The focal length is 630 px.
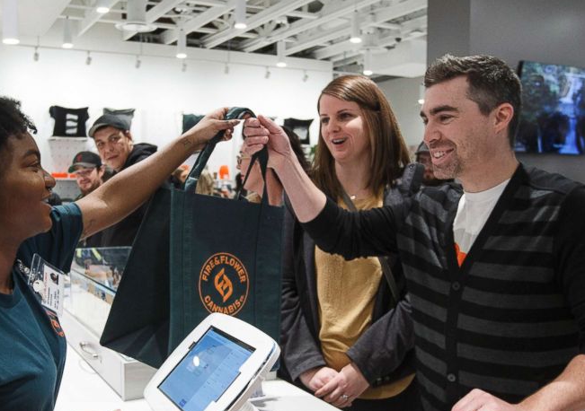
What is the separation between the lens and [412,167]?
1.86 metres

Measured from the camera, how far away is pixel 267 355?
1.06 meters

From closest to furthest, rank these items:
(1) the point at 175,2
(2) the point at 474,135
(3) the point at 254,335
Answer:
(3) the point at 254,335, (2) the point at 474,135, (1) the point at 175,2

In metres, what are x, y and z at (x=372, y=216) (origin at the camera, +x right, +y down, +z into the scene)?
(0.21, 0.03, 1.71)

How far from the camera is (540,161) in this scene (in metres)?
5.27

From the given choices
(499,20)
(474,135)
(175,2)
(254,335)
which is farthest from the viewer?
(175,2)

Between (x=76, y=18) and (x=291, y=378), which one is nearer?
(x=291, y=378)

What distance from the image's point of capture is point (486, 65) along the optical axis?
5.03 feet

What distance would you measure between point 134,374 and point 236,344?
634 millimetres

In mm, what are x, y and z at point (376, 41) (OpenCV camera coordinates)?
(1389, -2750, 10960)

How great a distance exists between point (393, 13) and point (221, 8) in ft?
8.41

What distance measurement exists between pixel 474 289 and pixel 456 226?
0.19 m

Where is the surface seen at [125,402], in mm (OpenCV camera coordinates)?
(-453, 535, 1647)

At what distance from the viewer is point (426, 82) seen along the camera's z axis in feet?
5.36

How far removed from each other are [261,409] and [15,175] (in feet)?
2.95

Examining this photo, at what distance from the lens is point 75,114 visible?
921 cm

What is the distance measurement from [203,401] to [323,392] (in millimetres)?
699

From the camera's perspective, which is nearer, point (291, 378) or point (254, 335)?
point (254, 335)

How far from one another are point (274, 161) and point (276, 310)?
390 mm

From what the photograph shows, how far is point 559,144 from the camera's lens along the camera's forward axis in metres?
5.25

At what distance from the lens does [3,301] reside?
41.6 inches

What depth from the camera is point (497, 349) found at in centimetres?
140

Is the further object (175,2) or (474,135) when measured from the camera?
(175,2)
